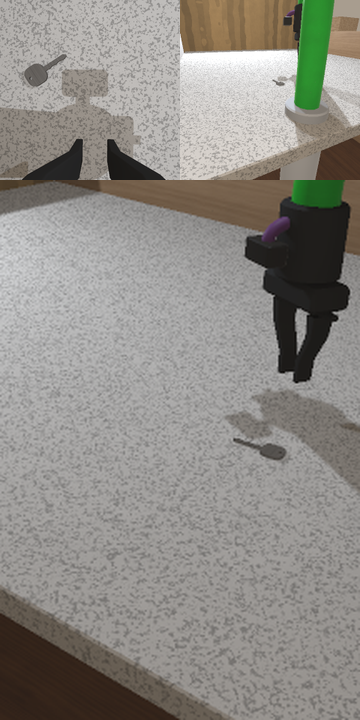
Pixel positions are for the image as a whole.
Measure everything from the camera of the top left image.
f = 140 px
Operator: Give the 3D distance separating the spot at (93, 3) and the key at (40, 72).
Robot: 4 inches or so.
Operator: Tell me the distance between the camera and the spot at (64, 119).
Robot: Its depth is about 7 inches.
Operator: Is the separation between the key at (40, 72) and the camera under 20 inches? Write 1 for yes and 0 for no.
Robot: 1
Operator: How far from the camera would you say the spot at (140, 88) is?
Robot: Depth: 7 inches.
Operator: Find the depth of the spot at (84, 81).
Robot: I'd say 7 inches.
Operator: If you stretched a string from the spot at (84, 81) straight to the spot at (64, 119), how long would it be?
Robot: Estimated: 2 inches.
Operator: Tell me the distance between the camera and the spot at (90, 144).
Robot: Roughly 7 inches.
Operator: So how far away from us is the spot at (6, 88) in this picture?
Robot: Close to 7 inches.
